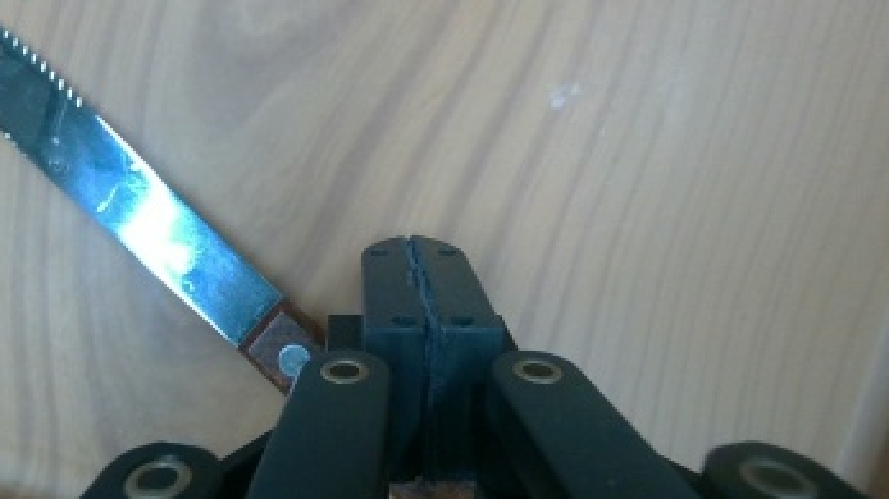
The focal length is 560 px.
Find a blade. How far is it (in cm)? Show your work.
Location: (3, 78)
Edges: (75, 201), (129, 146)
Apparent size = √((129 − 75)² + (201 − 146)²) = 77 px
True size ≈ 1.5 cm
Depth = focal length × true size ÷ apparent size = 560 × 1.5 ÷ 77 = 10.9 cm
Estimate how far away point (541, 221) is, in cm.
11.1
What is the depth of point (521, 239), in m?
0.111
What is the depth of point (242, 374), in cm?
11.2
